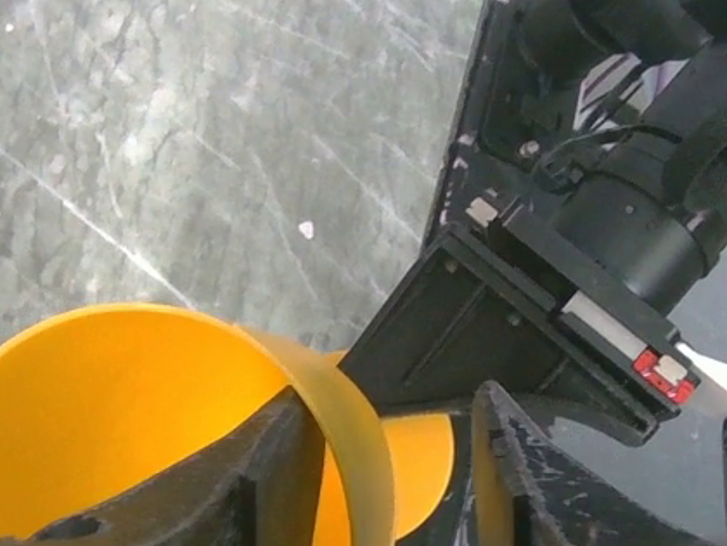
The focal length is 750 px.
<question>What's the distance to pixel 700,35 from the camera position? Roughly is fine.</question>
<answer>41 centimeters.</answer>
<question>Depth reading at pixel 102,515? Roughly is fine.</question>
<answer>8 centimeters.</answer>
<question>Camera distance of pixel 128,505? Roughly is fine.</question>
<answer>9 centimeters.</answer>
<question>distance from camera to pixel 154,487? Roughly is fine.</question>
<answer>9 centimeters.</answer>
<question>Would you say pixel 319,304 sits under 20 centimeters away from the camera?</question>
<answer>No.</answer>
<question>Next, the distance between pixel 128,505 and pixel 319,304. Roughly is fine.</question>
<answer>35 centimeters.</answer>
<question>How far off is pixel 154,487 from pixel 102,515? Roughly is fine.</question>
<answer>1 centimeter.</answer>
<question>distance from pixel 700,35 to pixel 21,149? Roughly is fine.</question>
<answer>37 centimeters.</answer>
